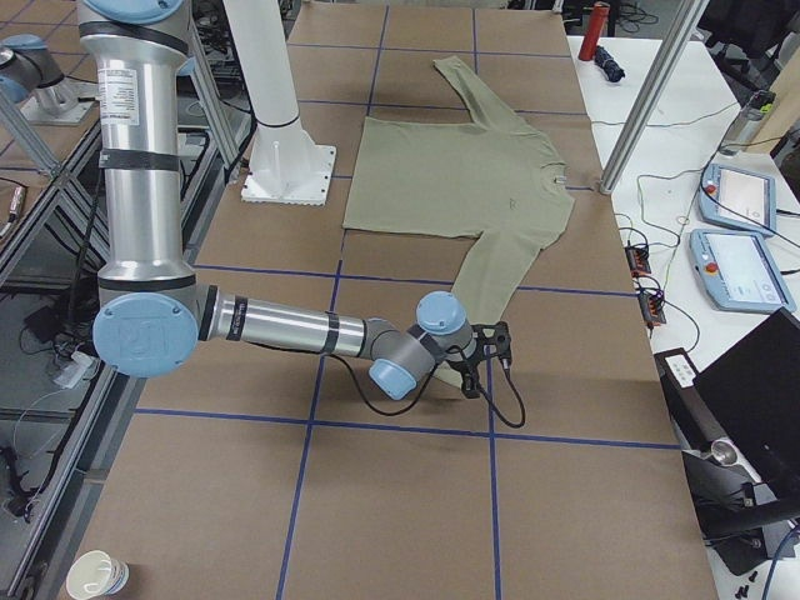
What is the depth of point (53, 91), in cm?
164.8
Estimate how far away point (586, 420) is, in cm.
102.9
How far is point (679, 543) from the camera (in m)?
0.888
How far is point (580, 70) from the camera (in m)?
2.052
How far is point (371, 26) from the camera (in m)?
2.062
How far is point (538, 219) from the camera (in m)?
1.381
